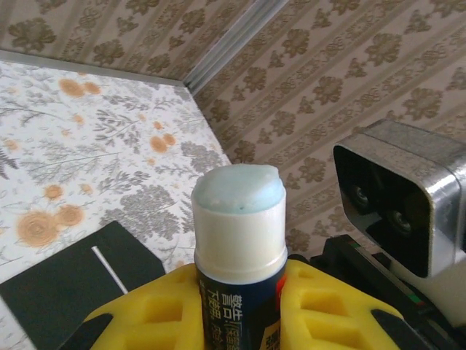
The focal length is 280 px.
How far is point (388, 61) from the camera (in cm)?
59.5
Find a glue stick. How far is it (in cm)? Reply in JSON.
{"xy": [238, 200], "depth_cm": 6.4}
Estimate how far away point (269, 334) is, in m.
0.07
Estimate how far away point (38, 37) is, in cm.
47.4
